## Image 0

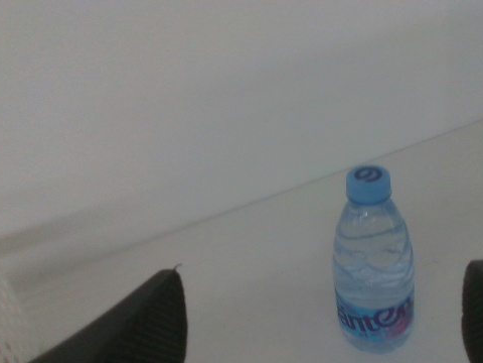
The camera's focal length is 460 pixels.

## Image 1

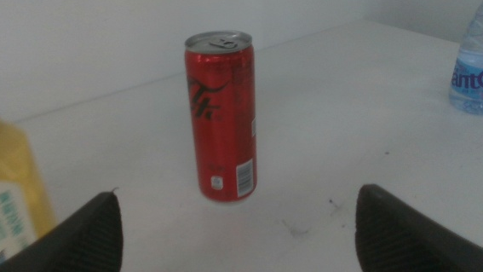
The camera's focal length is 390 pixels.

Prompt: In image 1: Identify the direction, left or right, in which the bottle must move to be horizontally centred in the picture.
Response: right

